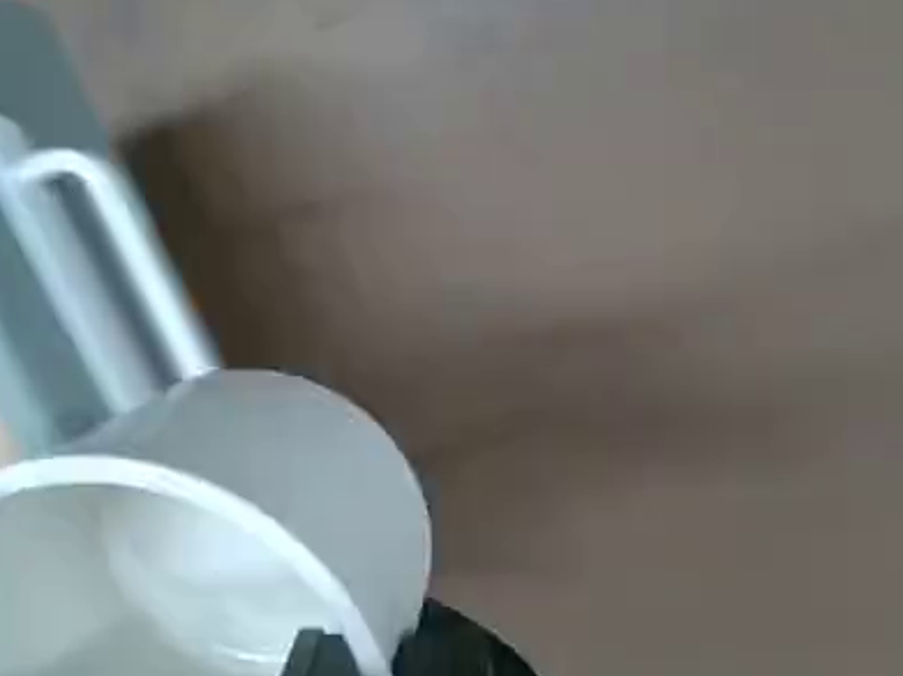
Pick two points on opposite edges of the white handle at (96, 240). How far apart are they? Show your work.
Actual size ≈ 4.2 cm
Endpoints: (37, 273), (145, 215)
Size in the image = √((145 - 37)² + (273 - 215)²) = 123 px
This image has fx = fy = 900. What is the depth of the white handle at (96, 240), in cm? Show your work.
Depth = focal length · actual size / size in the image = 900 · 4.2 / 123 = 30.7 cm
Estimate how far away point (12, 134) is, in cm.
31.3
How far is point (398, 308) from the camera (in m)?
0.572
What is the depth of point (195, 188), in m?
0.563
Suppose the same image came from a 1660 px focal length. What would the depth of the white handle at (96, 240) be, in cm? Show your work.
Depth = focal length · actual size / size in the image = 1660 · 4.2 / 123 = 56.7 cm
